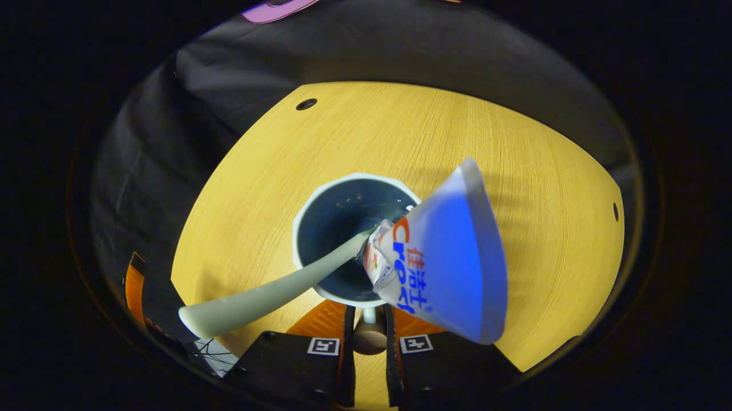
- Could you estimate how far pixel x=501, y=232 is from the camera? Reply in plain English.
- It's 18.1 cm away.
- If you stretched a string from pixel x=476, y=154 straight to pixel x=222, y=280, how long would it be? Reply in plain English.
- Somewhere around 48.0 cm.
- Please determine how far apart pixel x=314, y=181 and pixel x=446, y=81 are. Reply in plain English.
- Looks like 37.9 cm.
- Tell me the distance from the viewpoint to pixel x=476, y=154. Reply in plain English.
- 23.0 cm from the camera.
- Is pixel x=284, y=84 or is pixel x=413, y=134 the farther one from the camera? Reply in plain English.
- Pixel x=284, y=84 is more distant.
